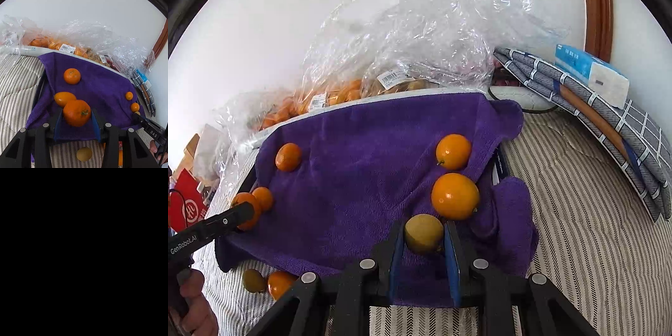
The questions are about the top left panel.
- Which of the spot at x=54, y=64 and the big orange at x=76, y=113 is at the front, depth-wise? Reply in plain English.
- The big orange at x=76, y=113 is closest.
- How far is the oval orange fruit at x=63, y=98 from where the picture was taken? I need it in millimeters. Reply in plain English.
- The oval orange fruit at x=63, y=98 sits about 132 millimetres away.
- Which is at less depth: the spot at x=40, y=119 or the spot at x=51, y=95? Reply in plain English.
- The spot at x=40, y=119.
- Tell me whether the spot at x=123, y=71 is closer to the camera than the spot at x=76, y=60.
- nope
- i need the depth for the spot at x=72, y=66
I need it in millimeters. Reply in plain English.
- Roughly 223 millimetres.
- What's the distance from my viewpoint to the spot at x=143, y=72? I need it in millimeters. Reply in plain English.
- It's about 315 millimetres away.
